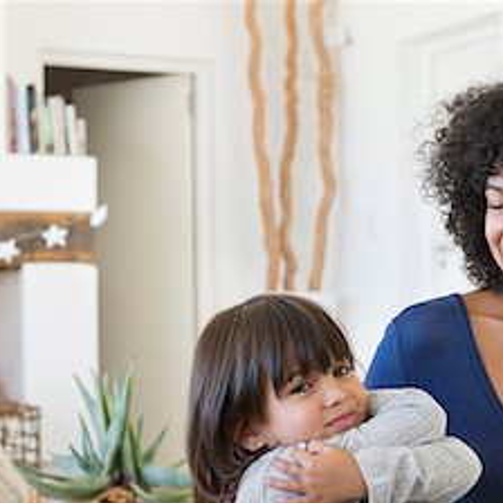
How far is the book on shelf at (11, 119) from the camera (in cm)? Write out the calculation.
Edges: (9, 77), (11, 153)
Physical size ~ 28.8 cm
Size in pixels = sqrt((11 - 9)**2 + (153 - 77)**2) = 76 px
Focal length ~ 1470 px
Distance = focal length * physical size / size in pixels = 1470 * 28.8 / 76 = 557.1 cm
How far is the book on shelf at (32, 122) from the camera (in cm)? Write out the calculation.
Edges: (30, 83), (33, 153)
Physical size ~ 27.1 cm
Size in pixels = sqrt((33 - 30)**2 + (153 - 83)**2) = 70 px
Distance = focal length * physical size / size in pixels = 1470 * 27.1 / 70 = 569.1 cm
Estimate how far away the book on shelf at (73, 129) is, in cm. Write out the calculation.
Edges: (69, 103), (73, 156)
Physical size ~ 20.5 cm
Size in pixels = sqrt((73 - 69)**2 + (156 - 103)**2) = 53 px
Distance = focal length * physical size / size in pixels = 1470 * 20.5 / 53 = 568.6 cm
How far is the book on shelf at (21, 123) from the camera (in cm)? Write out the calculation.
Edges: (21, 83), (22, 154)
Physical size ~ 26.6 cm
Size in pixels = sqrt((22 - 21)**2 + (154 - 83)**2) = 71 px
Distance = focal length * physical size / size in pixels = 1470 * 26.6 / 71 = 550.7 cm
